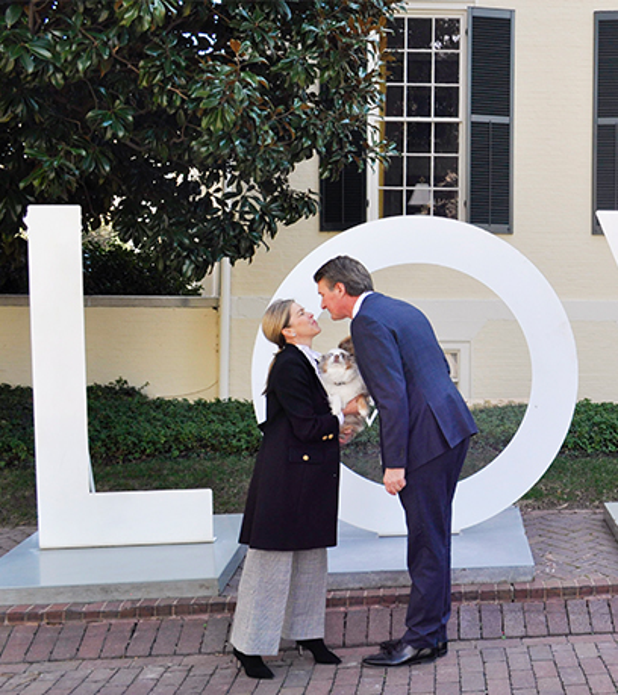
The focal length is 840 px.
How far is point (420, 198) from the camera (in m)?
9.89
